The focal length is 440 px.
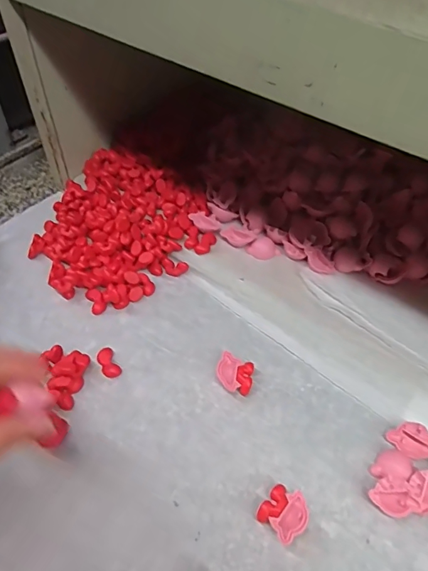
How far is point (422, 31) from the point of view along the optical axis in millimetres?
221

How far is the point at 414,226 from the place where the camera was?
1.564 feet

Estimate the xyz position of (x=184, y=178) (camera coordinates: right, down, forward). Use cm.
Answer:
(-3.7, -13.6, 55.7)

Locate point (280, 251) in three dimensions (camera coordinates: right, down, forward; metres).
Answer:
(0.074, -0.037, 0.489)

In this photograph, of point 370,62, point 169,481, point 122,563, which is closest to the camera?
point 370,62

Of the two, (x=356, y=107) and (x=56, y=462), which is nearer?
(x=356, y=107)

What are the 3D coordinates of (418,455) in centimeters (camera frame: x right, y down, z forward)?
(17.1, 14.2, 36.6)

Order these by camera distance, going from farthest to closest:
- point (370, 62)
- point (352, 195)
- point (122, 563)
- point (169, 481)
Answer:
1. point (352, 195)
2. point (169, 481)
3. point (122, 563)
4. point (370, 62)

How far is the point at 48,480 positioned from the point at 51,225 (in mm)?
282

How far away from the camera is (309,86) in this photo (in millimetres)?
268

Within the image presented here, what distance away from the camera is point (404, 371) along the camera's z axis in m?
0.40

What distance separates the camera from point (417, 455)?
0.37 meters

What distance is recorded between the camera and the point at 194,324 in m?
0.44

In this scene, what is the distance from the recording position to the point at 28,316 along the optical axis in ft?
1.46

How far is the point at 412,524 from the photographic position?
13.44 inches

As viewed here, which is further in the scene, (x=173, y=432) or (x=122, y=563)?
(x=173, y=432)

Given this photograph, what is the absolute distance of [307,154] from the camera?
522mm

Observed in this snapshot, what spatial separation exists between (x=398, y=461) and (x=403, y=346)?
0.11m

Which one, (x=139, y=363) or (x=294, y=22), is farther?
(x=139, y=363)

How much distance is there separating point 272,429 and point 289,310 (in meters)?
0.12

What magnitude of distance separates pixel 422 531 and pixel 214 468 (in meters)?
0.17

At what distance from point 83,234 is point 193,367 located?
20.7 cm

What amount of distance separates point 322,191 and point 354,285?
0.12m
